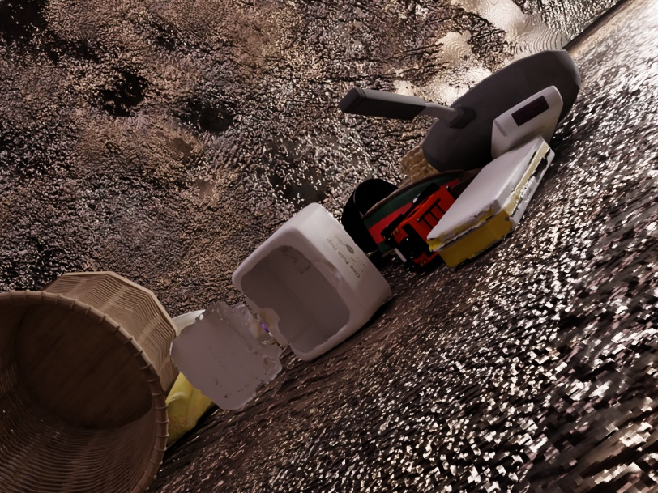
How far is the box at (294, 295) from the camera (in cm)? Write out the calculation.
Edge pixels: (199, 391), (359, 246)
Real size across the line of sight ≈ 18.8 cm
Size in the image = √((359 - 199)² + (391 - 246)²) = 216 px
Focal length ≈ 740 px
Depth = focal length · real size / size in the image = 740 · 18.8 / 216 = 64.4 cm
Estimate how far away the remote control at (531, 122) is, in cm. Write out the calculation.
Edge pixels: (491, 146), (563, 105)
Real size across the line of sight ≈ 7.8 cm
Size in the image = √((563 - 491)² + (146 - 105)²) = 83 px
Depth = focal length · real size / size in the image = 740 · 7.8 / 83 = 69.5 cm
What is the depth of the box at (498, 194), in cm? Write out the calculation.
Edge pixels: (546, 142), (445, 263)
Real size across the line of sight ≈ 12.7 cm
Size in the image = √((546 - 445)² + (263 - 142)²) = 158 px
Depth = focal length · real size / size in the image = 740 · 12.7 / 158 = 59.5 cm
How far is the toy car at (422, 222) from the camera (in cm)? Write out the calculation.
Edge pixels: (396, 255), (454, 197)
Real size across the line of sight ≈ 7.0 cm
Size in the image = √((454 - 396)² + (255 - 197)²) = 82 px
Depth = focal length · real size / size in the image = 740 · 7.0 / 82 = 63.2 cm
